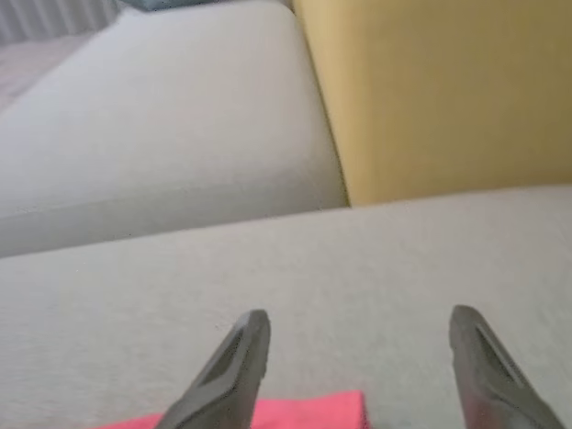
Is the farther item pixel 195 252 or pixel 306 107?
pixel 306 107

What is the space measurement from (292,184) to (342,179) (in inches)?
3.07

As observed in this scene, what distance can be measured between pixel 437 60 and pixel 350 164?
160mm

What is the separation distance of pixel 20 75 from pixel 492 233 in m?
2.925

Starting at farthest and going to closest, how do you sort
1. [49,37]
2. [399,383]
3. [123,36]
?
[49,37] → [123,36] → [399,383]

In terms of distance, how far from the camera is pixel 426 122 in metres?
0.449

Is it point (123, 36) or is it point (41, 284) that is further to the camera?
point (123, 36)

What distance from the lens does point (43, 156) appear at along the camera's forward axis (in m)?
0.624

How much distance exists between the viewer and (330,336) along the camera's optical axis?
253 mm

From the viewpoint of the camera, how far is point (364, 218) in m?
0.375

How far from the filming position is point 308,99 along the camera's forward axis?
2.405 feet

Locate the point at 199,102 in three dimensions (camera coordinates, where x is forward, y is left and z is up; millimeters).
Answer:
(708, 120, 157)

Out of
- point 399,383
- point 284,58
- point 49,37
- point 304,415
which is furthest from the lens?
point 49,37

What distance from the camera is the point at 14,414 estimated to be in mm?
242

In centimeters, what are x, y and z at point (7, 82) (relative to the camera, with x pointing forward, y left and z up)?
(263.8, 140.9, 66.0)

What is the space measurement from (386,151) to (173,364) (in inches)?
12.52

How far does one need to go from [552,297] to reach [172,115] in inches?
21.73

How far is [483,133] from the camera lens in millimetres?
449

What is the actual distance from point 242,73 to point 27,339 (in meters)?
0.611

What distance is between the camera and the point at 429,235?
0.334 meters

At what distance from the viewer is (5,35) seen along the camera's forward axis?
3.586 metres

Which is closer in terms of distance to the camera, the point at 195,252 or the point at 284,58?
the point at 195,252

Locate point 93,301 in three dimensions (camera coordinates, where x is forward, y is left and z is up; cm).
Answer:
(32.0, 12.9, -6.0)
